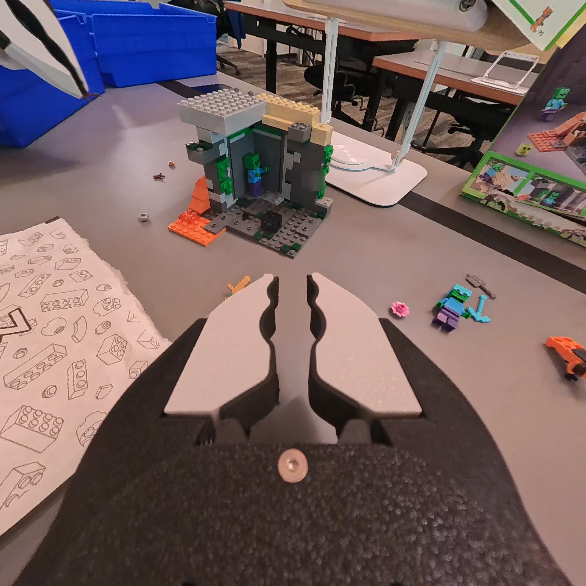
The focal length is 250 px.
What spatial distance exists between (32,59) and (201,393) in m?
0.358

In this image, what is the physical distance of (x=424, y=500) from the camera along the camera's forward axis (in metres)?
0.045

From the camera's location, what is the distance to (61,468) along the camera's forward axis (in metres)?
0.118

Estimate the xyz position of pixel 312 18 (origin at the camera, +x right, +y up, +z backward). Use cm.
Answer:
(11.7, 160.5, -143.8)

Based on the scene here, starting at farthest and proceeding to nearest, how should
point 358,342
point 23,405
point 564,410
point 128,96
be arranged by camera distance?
point 128,96 → point 564,410 → point 23,405 → point 358,342

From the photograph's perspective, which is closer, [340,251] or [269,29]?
[340,251]

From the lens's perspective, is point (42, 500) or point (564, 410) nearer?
point (42, 500)

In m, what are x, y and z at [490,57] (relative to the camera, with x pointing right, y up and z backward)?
(1.310, 1.561, -1.633)

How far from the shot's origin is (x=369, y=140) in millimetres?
454

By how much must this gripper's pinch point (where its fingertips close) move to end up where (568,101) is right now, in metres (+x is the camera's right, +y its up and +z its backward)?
(0.285, 0.190, -0.111)

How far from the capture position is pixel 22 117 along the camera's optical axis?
31.4 cm

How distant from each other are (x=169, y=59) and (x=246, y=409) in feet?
2.521

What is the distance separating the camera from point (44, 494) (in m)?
0.111

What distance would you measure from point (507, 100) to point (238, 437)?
1606 mm

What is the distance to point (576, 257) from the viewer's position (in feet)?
0.942

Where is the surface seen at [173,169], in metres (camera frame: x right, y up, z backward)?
(-0.158, 0.163, -0.325)

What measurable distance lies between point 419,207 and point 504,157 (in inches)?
4.45

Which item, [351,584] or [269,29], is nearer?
[351,584]

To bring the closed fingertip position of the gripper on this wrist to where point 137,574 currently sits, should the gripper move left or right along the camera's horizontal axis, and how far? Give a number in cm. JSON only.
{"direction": "left", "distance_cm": 2.4}

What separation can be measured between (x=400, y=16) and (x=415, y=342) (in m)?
0.308

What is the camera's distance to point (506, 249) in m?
0.284

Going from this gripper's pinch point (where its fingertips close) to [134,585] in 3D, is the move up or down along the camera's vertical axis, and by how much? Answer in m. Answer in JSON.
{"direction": "down", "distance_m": 0.052}

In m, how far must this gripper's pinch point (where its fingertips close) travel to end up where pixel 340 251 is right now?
0.126

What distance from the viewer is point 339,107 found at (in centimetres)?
212.0

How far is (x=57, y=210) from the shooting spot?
0.252m

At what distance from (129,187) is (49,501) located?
0.959 feet

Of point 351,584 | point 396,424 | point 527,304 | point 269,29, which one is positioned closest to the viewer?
point 351,584
